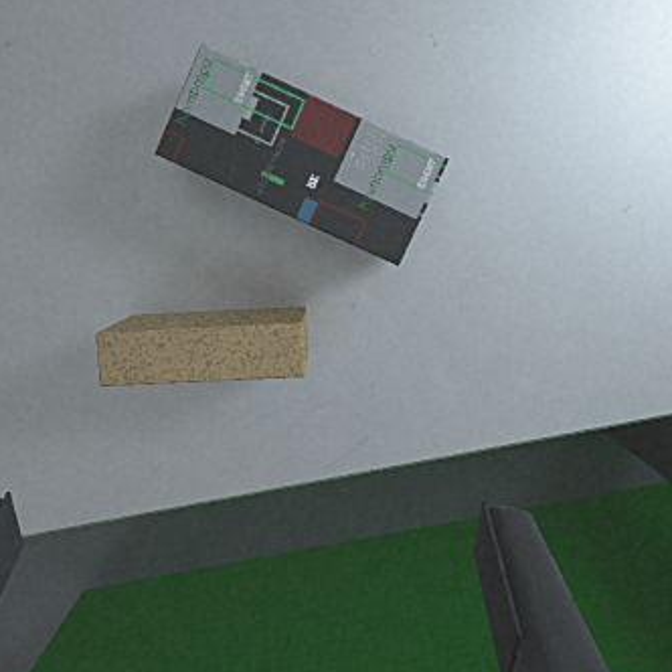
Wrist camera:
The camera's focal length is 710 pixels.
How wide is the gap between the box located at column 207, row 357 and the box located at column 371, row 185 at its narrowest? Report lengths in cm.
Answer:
3.7
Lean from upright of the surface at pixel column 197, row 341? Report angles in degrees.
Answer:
89
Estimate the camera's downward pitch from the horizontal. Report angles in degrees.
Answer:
81
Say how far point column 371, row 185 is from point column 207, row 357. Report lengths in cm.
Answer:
9.6
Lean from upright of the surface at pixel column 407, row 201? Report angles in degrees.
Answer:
90
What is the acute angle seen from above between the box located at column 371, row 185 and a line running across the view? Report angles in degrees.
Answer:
25
